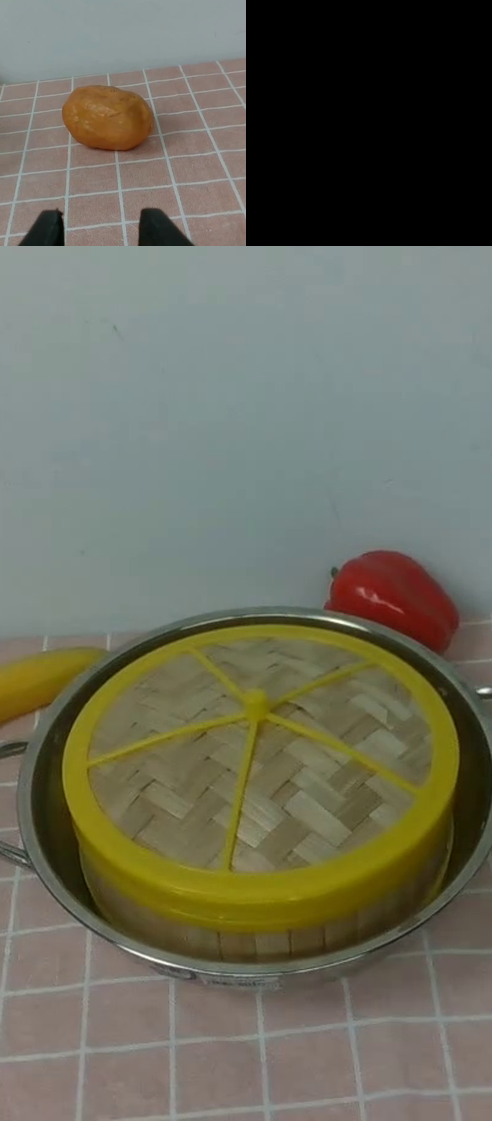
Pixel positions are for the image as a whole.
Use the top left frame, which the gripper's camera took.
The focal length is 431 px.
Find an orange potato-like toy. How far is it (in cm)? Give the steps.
Pixel: (107, 117)
Edge pixels: (61, 113), (154, 123)
Size in pixels = sqrt((154 - 61)^2 + (123 - 113)^2) = 94 px
Actual size ≈ 9.4 cm
Depth = focal length * actual size / size in pixels = 431 * 9.4 / 94 = 43.1 cm
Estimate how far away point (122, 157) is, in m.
0.427
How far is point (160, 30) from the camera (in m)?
0.561
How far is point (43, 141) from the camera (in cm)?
47.2
